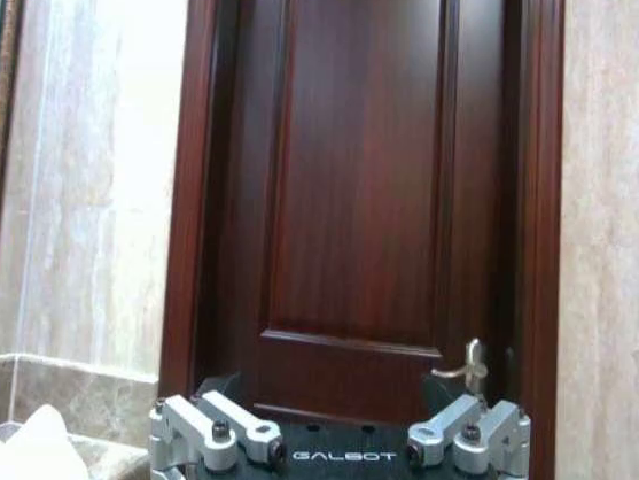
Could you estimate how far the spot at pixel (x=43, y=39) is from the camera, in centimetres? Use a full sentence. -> The range from the camera to the spot at pixel (x=43, y=39) is 94.8 cm.
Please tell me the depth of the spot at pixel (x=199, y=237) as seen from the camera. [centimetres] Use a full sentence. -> The camera sees the spot at pixel (x=199, y=237) at a depth of 84.6 cm.
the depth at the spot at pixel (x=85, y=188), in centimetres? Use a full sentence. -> The spot at pixel (x=85, y=188) has a depth from the camera of 90.3 cm.
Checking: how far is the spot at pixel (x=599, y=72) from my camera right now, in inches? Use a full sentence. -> Seen from the camera, the spot at pixel (x=599, y=72) lies at a depth of 30.7 in.
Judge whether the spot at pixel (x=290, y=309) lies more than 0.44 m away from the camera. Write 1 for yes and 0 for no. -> 1
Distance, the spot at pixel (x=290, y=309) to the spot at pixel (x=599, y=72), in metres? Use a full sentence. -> The 3D distance between the spot at pixel (x=290, y=309) and the spot at pixel (x=599, y=72) comes to 0.763 m.
